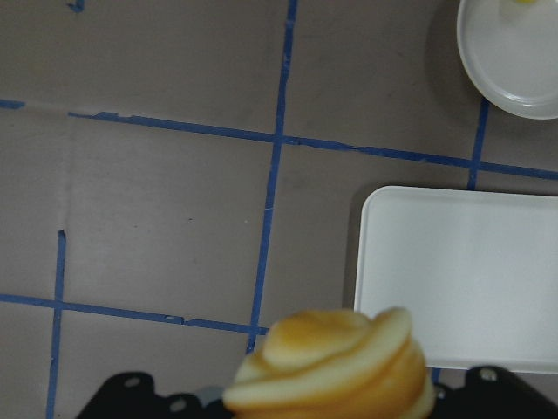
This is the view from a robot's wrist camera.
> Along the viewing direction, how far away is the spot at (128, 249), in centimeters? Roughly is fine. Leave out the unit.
50
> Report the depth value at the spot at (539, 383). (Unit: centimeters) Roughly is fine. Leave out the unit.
52
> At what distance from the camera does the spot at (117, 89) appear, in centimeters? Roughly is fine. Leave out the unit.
47
